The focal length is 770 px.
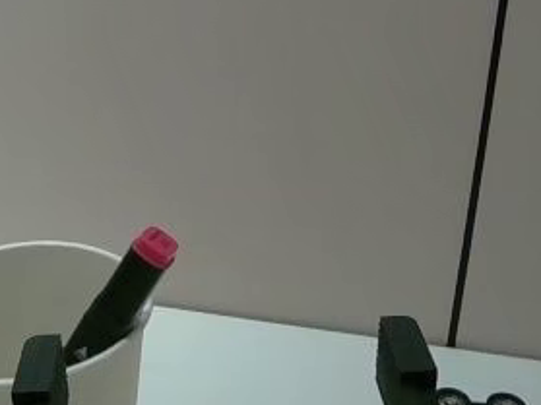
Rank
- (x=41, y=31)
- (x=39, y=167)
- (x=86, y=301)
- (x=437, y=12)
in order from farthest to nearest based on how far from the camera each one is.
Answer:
1. (x=39, y=167)
2. (x=41, y=31)
3. (x=437, y=12)
4. (x=86, y=301)

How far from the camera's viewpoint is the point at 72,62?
41.4 centimetres

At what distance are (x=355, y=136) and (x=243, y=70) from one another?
0.07 meters

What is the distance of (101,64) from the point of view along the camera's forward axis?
41.1cm

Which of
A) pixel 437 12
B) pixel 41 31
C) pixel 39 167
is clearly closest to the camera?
pixel 437 12

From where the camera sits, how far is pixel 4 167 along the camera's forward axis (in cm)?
45.1

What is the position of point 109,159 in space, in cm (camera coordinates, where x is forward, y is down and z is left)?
(43.7, -2.5, 9.4)

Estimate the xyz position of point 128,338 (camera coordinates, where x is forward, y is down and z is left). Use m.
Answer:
(0.251, 0.044, 0.046)

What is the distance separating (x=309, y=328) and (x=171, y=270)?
88 millimetres

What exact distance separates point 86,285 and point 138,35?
0.16m

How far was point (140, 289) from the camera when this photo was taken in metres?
0.24

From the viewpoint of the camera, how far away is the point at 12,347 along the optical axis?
0.990 feet

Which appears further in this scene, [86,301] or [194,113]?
[194,113]

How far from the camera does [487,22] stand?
0.37 meters

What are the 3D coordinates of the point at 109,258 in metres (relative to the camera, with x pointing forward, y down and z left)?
(0.298, 0.022, 0.063)

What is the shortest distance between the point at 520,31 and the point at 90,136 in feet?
0.77

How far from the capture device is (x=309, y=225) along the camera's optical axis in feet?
1.43

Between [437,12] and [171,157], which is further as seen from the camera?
[171,157]

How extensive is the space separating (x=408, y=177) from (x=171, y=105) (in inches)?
5.23

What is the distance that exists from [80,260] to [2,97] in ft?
0.57

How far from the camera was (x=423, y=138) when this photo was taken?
0.40 metres

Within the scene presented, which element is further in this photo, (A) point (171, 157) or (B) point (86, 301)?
(A) point (171, 157)

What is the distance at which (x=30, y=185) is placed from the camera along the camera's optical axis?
1.487ft
